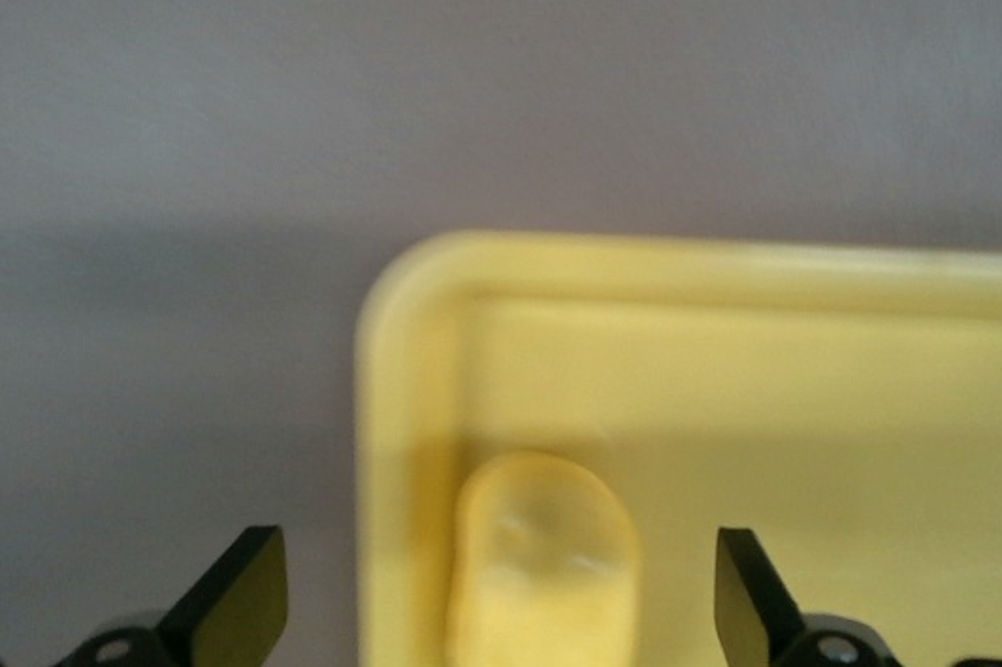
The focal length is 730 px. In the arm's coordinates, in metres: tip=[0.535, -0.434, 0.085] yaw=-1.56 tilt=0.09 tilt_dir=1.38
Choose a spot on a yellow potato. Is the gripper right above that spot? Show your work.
Yellow potato: at (543, 592)
Going straight down, the gripper lands at: (535, 479)
Gap right in the picture ≈ 0.004 m
Gap up in the picture ≈ -0.028 m
Picture right, in the arm's axes = (cos(yaw), sin(yaw)) = (cos(-1.56), sin(-1.56)) = (0.011, -1.000)
Picture up, in the arm's axes = (-sin(yaw), cos(yaw)) = (1.000, 0.011)
Move = gap right * picture right + gap up * picture up = 0.004 * (0.011, -1.000) + (-0.028) * (1.000, 0.011) = (-0.028, -0.004) m
Goal = tip + move = (0.535, -0.434) + (-0.028, -0.004) = (0.507, -0.438) m
Length of the move = sqrt((-0.028)^2 + (-0.004)^2) = 0.028 m
Lined up (within 0.02 m)? 0.028 >= 0.02, so no
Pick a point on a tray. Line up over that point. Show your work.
Tray: at (880, 407)
Going straight down, the gripper lands at: (535, 479)
Gap right in the picture ≈ 0.111 m
Gap up in the picture ≈ 0.020 m
Picture right, in the arm's axes = (cos(yaw), sin(yaw)) = (cos(-1.56), sin(-1.56)) = (0.011, -1.000)
Picture up, in the arm's axes = (-sin(yaw), cos(yaw)) = (1.000, 0.011)
Move = gap right * picture right + gap up * picture up = 0.111 * (0.011, -1.000) + 0.020 * (1.000, 0.011) = (0.021, -0.111) m
Goal = tip + move = (0.535, -0.434) + (0.021, -0.111) = (0.556, -0.545) m
Length of the move = sqrt(0.021^2 + (-0.111)^2) = 0.113 m
Lined up before moving (within 0.02 m)? 0.113 >= 0.02, so no
